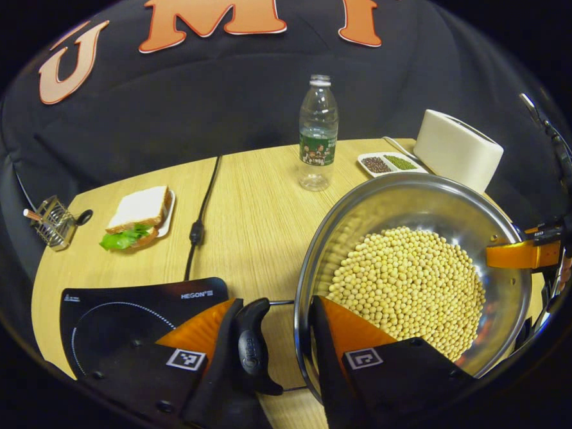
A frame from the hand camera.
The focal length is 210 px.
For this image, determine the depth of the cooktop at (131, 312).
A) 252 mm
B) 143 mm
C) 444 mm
B) 143 mm
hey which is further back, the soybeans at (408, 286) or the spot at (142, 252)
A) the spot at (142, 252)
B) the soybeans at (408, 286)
A) the spot at (142, 252)
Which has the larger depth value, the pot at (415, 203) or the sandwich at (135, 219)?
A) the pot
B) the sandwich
B) the sandwich
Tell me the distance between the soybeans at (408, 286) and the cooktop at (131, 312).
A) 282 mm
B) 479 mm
A) 282 mm
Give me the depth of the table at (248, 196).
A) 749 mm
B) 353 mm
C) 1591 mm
B) 353 mm
